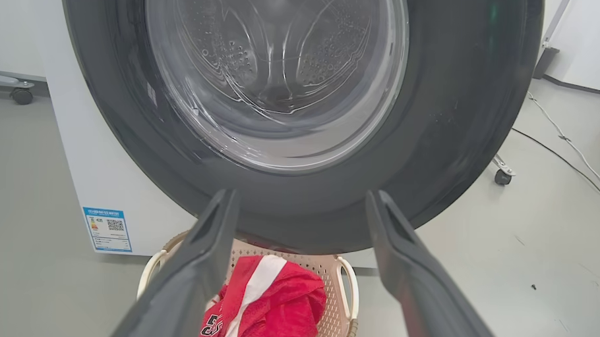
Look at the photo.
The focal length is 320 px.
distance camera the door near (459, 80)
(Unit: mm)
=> 264 mm.
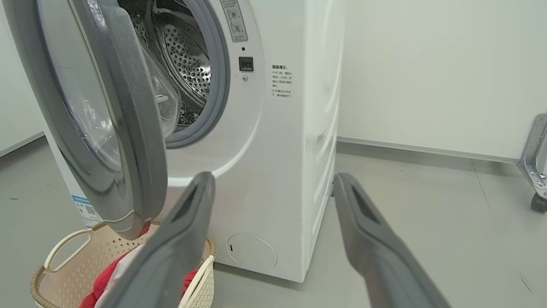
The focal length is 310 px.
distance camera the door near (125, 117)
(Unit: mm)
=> 258 mm.
